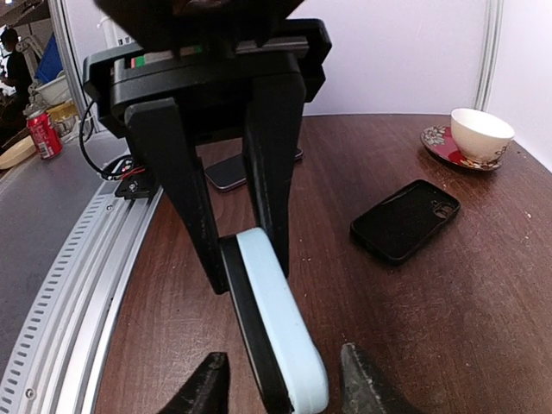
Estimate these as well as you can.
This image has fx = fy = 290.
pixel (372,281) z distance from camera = 27 centimetres
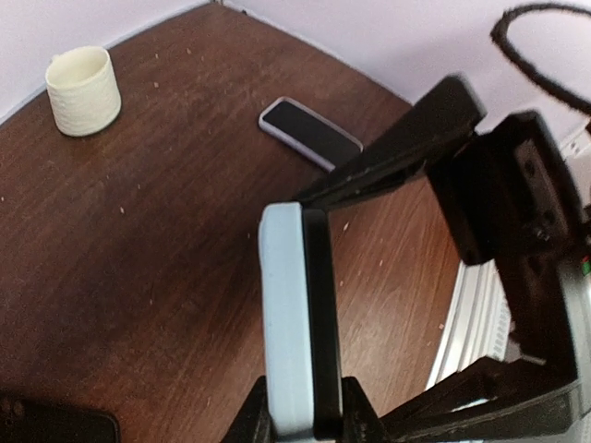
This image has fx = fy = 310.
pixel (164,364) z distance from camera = 26 centimetres
